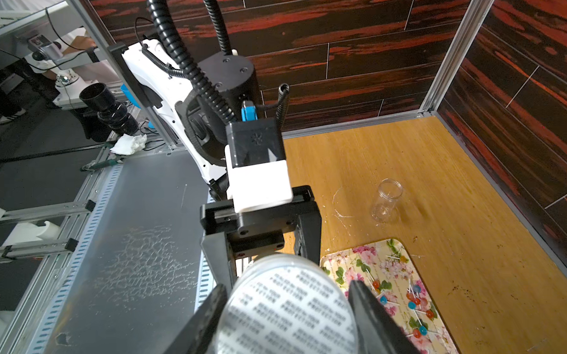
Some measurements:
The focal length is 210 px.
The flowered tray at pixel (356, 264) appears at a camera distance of 526 millimetres.
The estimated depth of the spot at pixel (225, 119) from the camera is 143 millimetres.
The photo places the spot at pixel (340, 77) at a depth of 721 millimetres.
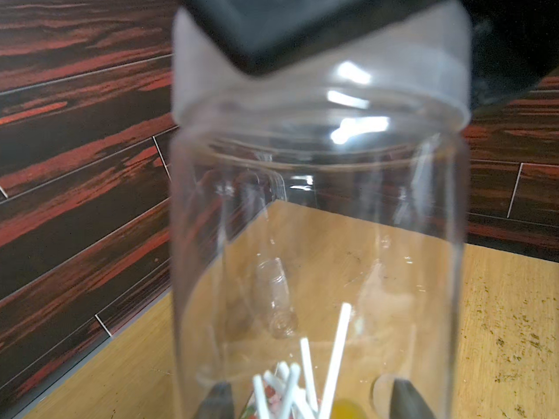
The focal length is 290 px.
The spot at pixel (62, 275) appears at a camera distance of 489 millimetres.
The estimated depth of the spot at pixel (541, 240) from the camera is 508 millimetres.
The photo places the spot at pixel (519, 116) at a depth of 458 millimetres.
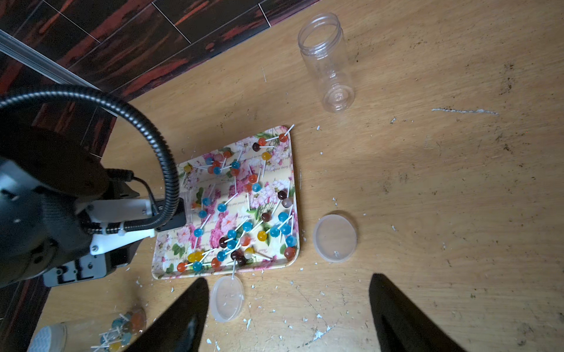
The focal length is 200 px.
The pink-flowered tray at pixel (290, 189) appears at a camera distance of 304 millimetres.
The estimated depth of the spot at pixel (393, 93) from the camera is 288 millimetres.
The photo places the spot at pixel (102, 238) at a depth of 198 millimetres.
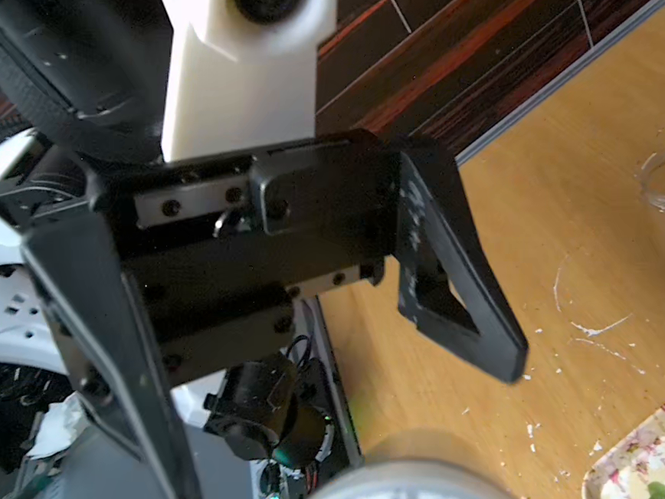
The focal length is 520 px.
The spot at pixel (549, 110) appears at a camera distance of 652 millimetres.
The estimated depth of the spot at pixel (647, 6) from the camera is 688 millimetres.
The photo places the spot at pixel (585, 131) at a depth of 591 millimetres.
